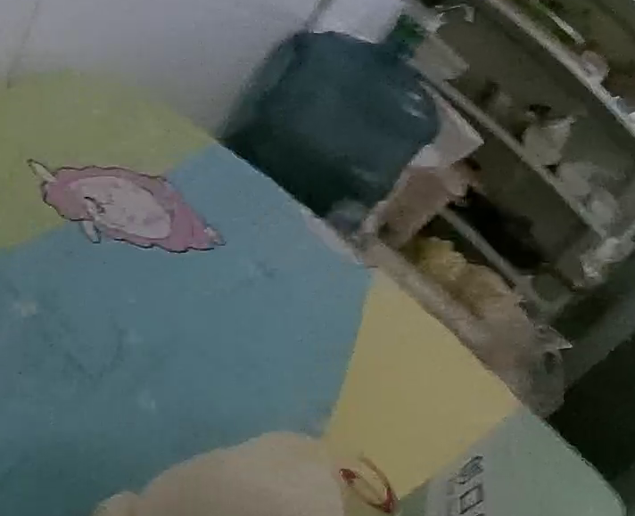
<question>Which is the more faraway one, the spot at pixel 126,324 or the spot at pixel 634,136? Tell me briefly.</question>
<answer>Probably the spot at pixel 634,136.</answer>
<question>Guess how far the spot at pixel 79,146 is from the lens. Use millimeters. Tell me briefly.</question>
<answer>I'd estimate 254 mm.</answer>
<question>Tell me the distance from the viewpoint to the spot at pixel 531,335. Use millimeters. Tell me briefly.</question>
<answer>The depth is 1042 mm.</answer>
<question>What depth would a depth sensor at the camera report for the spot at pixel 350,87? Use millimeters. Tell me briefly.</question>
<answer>It's about 817 mm away.</answer>
